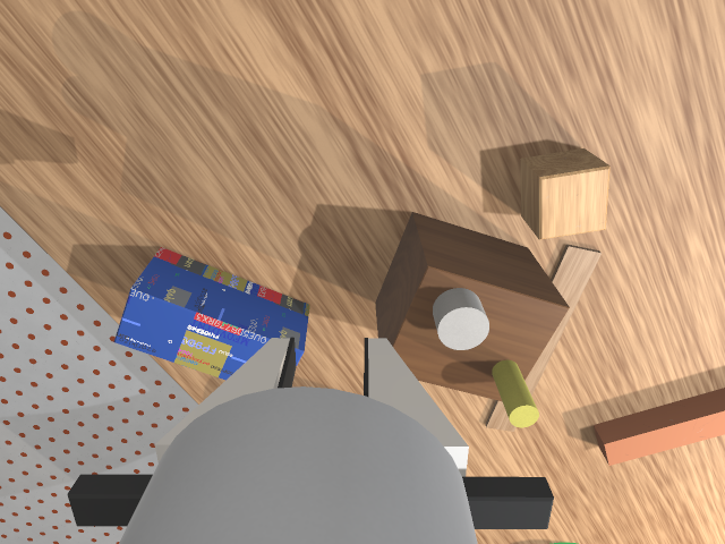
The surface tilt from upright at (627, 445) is 90 degrees.
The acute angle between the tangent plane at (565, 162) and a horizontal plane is 90 degrees.
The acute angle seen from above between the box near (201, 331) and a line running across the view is 26 degrees.
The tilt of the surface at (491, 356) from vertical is 90 degrees.
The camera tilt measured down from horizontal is 62 degrees.
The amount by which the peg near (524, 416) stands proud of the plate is 3 cm.
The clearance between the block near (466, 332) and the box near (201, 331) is 4 cm.
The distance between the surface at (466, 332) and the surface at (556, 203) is 8 cm.
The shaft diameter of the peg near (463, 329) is 2 cm.
